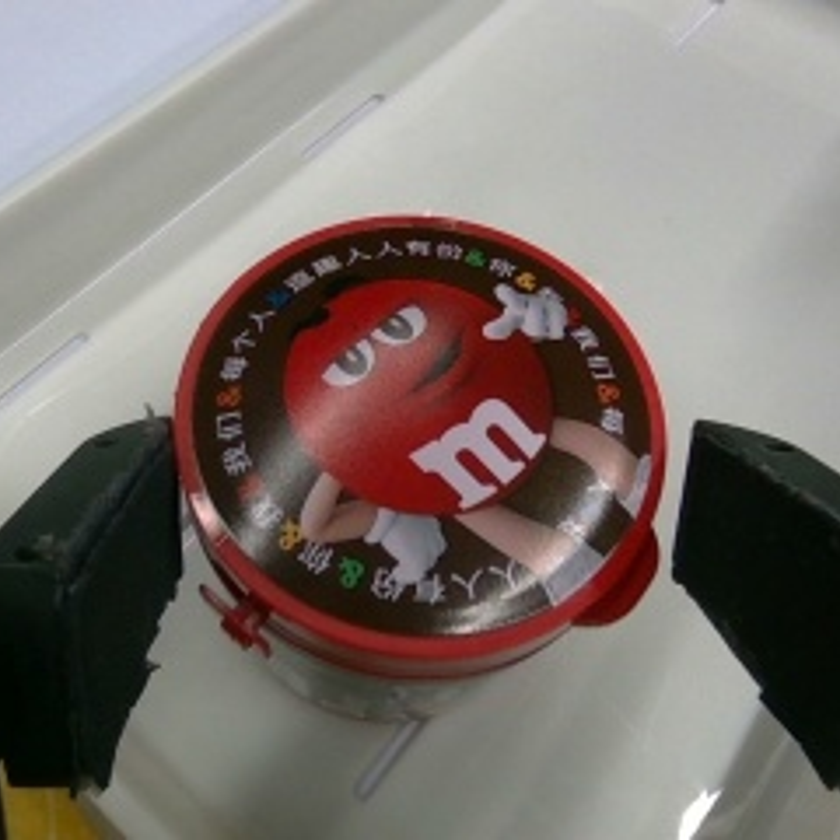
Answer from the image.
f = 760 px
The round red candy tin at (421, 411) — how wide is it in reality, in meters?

0.052 metres

